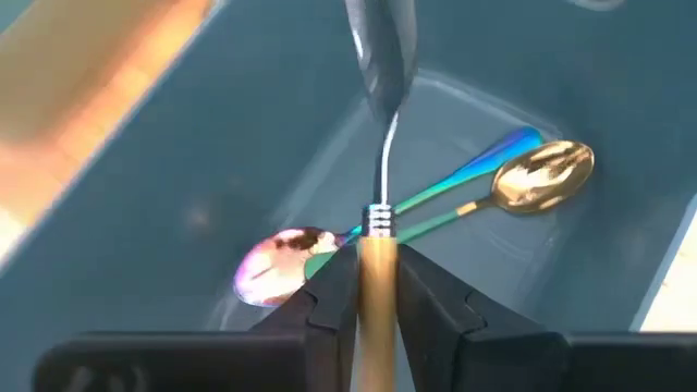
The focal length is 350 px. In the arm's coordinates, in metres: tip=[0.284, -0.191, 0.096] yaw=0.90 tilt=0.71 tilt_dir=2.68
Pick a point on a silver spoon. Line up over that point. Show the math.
Silver spoon: at (383, 49)
Where the gripper would land: (379, 257)
Gap right in the picture: about 0.006 m
Gap up in the picture: about 0.054 m
Picture right, in the arm's axes = (cos(yaw), sin(yaw)) = (cos(0.90), sin(0.90)) = (0.622, 0.783)
Picture up, in the arm's axes = (-sin(yaw), cos(yaw)) = (-0.783, 0.622)
Move = gap right * picture right + gap up * picture up = 0.006 * (0.622, 0.783) + 0.054 * (-0.783, 0.622) = (-0.039, 0.038) m
Goal = tip + move = (0.284, -0.191) + (-0.039, 0.038) = (0.245, -0.153) m
Length of the move = sqrt((-0.039)^2 + 0.038^2) = 0.054 m
Lined up already (within 0.02 m)? 0.054 >= 0.02, so no
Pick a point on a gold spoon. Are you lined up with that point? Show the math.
Gold spoon: at (541, 172)
Where the gripper would land: (379, 257)
Gap right in the picture: about 0.083 m
Gap up in the picture: about 0.057 m
Picture right, in the arm's axes = (cos(yaw), sin(yaw)) = (cos(0.90), sin(0.90)) = (0.622, 0.783)
Picture up, in the arm's axes = (-sin(yaw), cos(yaw)) = (-0.783, 0.622)
Move = gap right * picture right + gap up * picture up = 0.083 * (0.622, 0.783) + 0.057 * (-0.783, 0.622) = (0.007, 0.100) m
Goal = tip + move = (0.284, -0.191) + (0.007, 0.100) = (0.291, -0.091) m
Length of the move = sqrt(0.007^2 + 0.100^2) = 0.100 m
Lined up (within 0.02 m)? 0.100 >= 0.02, so no
